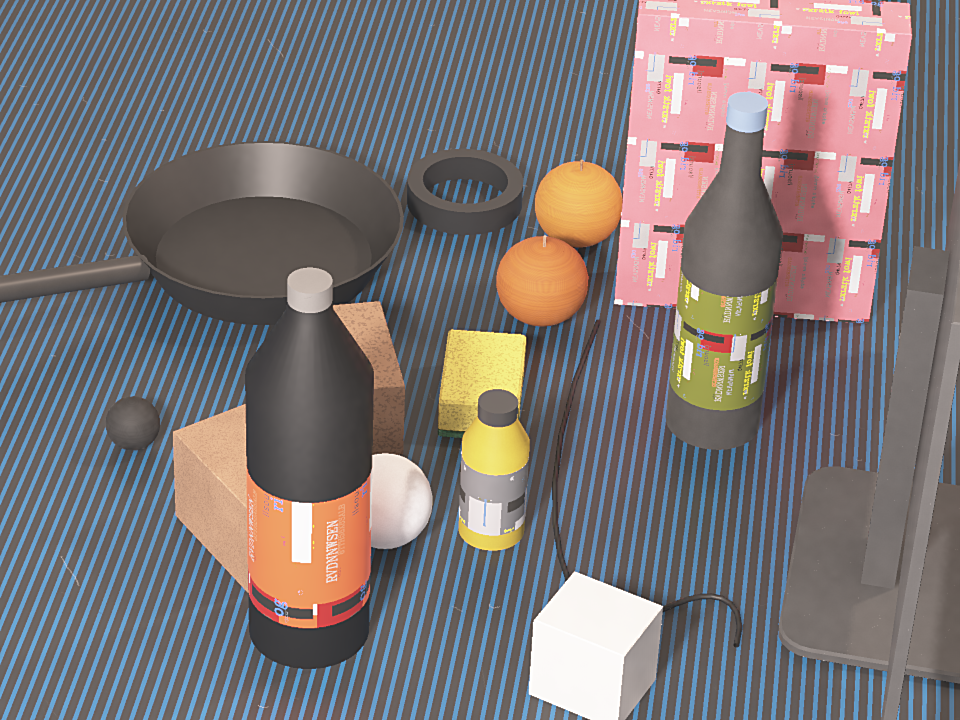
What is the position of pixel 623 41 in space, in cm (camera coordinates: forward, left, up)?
(274.3, -14.1, 31.2)

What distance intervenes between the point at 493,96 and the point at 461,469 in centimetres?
64.0

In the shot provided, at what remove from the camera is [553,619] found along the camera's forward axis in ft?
6.426

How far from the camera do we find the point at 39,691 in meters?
1.984

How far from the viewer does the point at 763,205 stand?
6.961ft

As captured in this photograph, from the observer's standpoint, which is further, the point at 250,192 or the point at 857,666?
the point at 250,192

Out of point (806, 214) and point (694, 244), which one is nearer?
point (694, 244)

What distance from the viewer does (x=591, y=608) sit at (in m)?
1.969

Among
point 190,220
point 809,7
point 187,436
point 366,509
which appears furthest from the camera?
point 190,220

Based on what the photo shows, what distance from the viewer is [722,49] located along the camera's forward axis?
7.319 ft

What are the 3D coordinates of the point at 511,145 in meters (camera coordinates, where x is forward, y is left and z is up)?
(2.584, -0.029, 0.198)

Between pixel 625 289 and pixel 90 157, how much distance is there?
51.9 centimetres

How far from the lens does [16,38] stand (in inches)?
106.43

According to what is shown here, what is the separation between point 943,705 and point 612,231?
1.972 ft

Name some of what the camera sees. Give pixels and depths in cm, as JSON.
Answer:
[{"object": "pan", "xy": [242, 231], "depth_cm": 244.8}, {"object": "sponge", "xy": [476, 374], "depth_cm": 224.1}]

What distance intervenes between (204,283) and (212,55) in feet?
1.261

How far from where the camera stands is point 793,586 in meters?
2.090

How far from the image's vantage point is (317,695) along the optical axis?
6.535ft
